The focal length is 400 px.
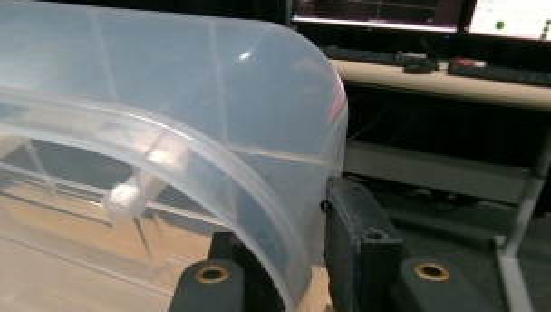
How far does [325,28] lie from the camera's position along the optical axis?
65.03 inches

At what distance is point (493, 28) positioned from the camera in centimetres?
140.2

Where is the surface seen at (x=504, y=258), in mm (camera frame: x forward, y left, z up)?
(1582, -929, -416)

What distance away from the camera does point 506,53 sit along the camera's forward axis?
147.8cm

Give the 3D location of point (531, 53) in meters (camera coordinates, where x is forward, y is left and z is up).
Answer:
(1.453, -0.922, 0.367)

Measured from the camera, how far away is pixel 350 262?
75 mm

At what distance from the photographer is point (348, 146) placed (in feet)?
5.71

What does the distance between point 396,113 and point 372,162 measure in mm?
293

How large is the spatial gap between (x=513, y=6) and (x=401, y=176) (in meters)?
0.74

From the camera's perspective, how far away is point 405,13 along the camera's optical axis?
4.935 ft

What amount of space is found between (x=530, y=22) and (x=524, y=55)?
0.14m

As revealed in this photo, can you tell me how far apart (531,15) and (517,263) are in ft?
3.04

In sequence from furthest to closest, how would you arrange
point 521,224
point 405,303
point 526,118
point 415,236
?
point 415,236 → point 521,224 → point 526,118 → point 405,303

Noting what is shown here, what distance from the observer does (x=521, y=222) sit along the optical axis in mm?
1551

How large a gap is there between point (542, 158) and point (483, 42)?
483 millimetres

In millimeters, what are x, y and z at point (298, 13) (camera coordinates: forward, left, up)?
(1633, -91, 573)

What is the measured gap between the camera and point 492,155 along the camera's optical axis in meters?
1.86

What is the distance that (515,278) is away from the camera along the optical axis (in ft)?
4.86

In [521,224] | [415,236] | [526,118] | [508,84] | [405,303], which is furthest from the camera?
[415,236]

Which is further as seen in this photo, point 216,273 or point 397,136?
point 397,136

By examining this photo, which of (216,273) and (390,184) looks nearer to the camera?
(216,273)

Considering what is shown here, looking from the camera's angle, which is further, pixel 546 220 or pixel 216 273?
pixel 546 220

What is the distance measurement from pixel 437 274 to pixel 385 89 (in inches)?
41.58
